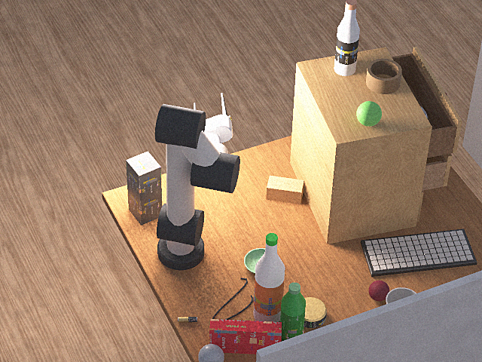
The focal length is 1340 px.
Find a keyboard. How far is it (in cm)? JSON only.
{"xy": [418, 253], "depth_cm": 373.6}
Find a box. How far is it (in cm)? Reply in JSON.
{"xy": [285, 189], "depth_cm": 385.9}
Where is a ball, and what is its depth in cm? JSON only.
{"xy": [369, 113], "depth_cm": 351.4}
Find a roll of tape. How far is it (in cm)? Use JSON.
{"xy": [384, 69], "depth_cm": 370.5}
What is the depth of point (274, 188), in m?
3.862
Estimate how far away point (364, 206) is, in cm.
370.9
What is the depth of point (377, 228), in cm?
379.2
